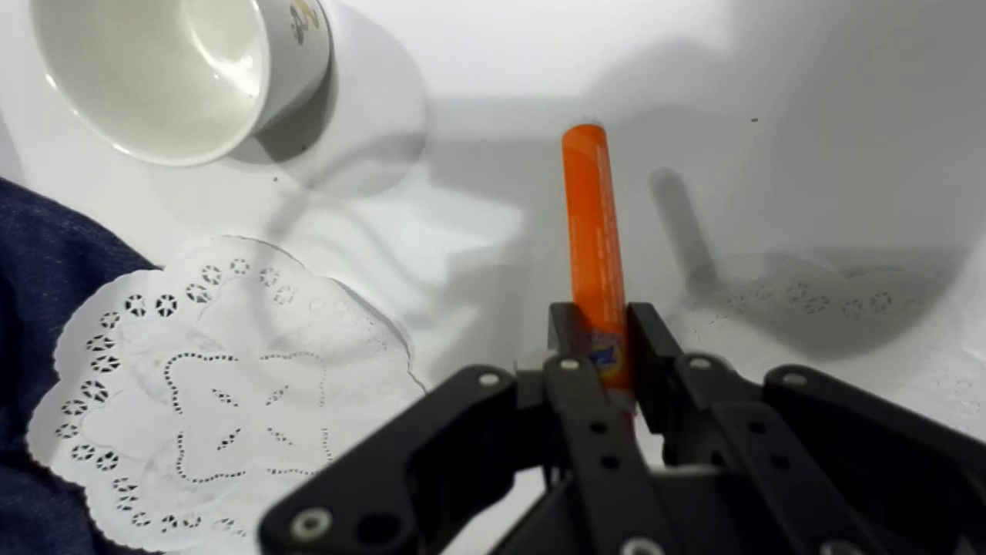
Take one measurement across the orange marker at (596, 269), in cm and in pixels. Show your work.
Actual span ≈ 1.6 cm
Endpoints: (572, 272), (621, 267)
Span in the image = √((621 − 572)² + (272 − 267)²) = 49 px
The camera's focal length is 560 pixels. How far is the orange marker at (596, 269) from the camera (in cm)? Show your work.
Distance from the camera = focal length × actual span ÷ span in the image = 560 × 1.6 ÷ 49 = 18.3 cm
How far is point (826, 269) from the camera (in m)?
0.319
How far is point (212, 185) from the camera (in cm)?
33.1
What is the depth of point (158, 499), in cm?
38.3
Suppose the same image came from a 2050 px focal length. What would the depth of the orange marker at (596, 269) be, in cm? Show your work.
Distance from the camera = focal length × actual span ÷ span in the image = 2050 × 1.6 ÷ 49 = 66.9 cm
